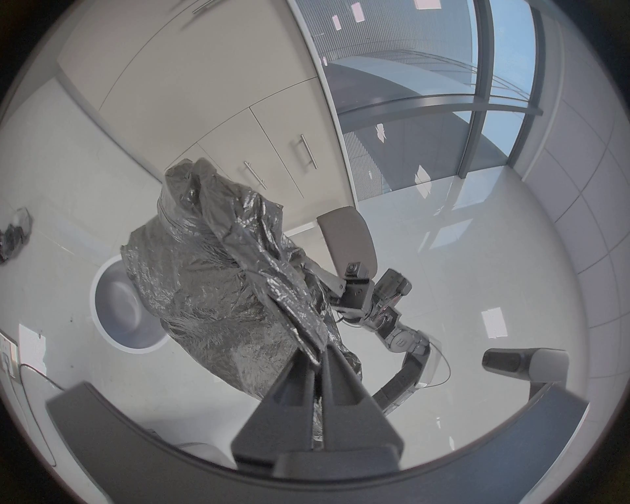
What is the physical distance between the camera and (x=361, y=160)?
1.14 metres

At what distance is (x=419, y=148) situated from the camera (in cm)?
104.9

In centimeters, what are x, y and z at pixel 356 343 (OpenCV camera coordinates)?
(29.1, 62.9, 107.7)

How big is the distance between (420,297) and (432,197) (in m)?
0.94

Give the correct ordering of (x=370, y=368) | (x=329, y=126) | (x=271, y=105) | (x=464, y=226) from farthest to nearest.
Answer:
1. (x=464, y=226)
2. (x=370, y=368)
3. (x=329, y=126)
4. (x=271, y=105)

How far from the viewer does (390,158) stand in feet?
3.75

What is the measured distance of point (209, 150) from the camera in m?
0.48

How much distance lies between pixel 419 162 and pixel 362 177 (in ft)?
1.70

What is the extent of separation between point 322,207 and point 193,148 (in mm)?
613

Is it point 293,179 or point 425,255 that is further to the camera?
point 425,255

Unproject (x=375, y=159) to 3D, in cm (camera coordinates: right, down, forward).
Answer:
(45.4, -70.1, 114.3)

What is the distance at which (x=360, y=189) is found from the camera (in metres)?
1.42

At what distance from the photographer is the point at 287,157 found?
567 mm

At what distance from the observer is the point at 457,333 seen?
885mm

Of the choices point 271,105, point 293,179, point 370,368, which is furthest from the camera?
point 370,368

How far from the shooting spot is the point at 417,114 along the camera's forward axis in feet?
2.60

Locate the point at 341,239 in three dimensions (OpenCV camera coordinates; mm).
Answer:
(115, -58, 737)

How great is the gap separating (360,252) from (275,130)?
1.929 ft

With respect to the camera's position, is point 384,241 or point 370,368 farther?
point 384,241

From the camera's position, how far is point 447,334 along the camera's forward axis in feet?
2.98

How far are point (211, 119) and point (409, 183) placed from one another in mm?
1588

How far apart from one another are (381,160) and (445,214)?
0.75 meters

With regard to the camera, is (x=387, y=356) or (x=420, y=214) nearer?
(x=387, y=356)
